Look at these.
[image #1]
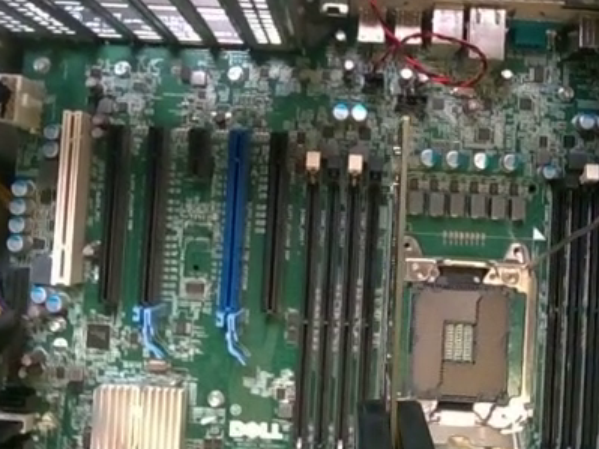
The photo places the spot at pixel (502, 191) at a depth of 0.30 m.
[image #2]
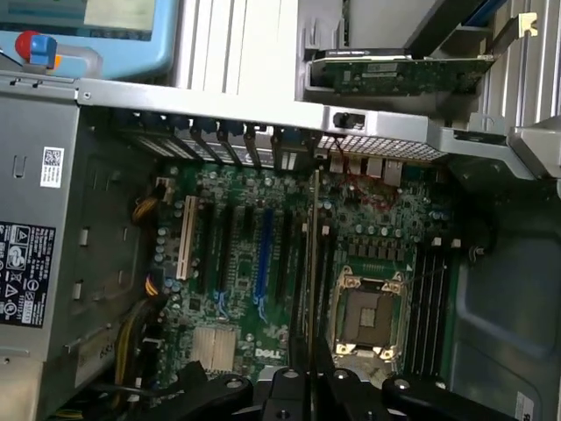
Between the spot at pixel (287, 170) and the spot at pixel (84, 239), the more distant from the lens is the spot at pixel (287, 170).
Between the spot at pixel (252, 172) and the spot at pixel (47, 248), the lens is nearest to the spot at pixel (47, 248).
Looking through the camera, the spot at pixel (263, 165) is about 0.36 m away.
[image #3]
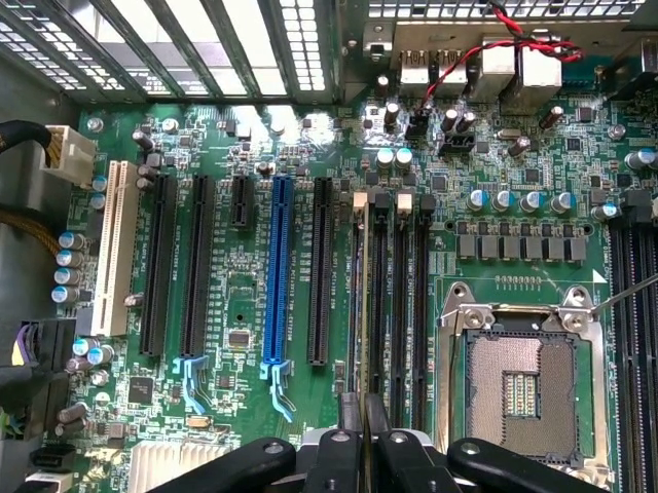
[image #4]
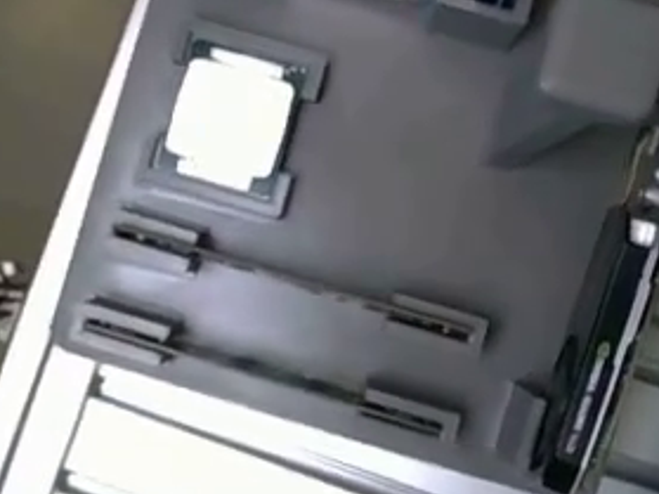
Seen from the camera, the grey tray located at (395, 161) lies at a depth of 0.36 m.
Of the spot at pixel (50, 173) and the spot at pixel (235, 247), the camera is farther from the spot at pixel (50, 173).
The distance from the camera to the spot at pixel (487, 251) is 0.36 m.
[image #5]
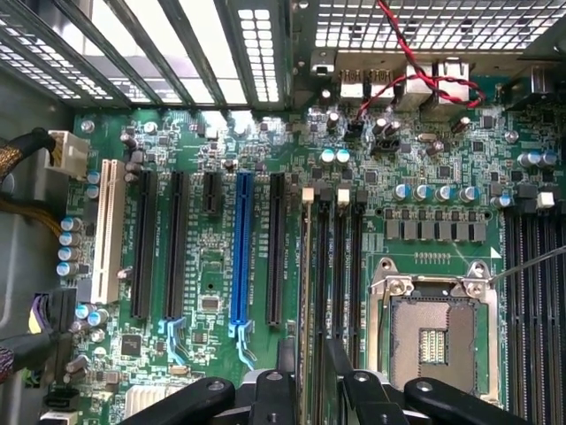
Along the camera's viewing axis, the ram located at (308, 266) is 0.21 m out.
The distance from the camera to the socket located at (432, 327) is 0.21 m.
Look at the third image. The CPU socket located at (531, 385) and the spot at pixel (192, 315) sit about 0.17 m from each other.
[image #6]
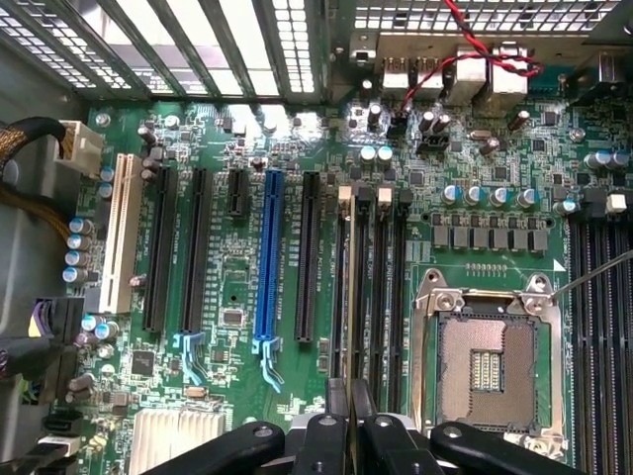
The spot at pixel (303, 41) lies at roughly 0.17 m from the camera.
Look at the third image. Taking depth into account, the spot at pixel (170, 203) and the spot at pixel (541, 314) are 0.19 m apart.
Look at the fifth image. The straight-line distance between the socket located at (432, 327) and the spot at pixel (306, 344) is 0.08 m.
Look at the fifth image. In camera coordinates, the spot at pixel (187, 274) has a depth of 0.22 m.
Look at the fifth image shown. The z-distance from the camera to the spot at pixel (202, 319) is 0.21 m.
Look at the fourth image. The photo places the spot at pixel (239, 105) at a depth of 0.35 m.
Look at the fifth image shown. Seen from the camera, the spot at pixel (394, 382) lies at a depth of 0.21 m.
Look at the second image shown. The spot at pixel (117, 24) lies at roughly 0.35 m from the camera.
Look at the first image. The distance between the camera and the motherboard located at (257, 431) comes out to 0.31 m.
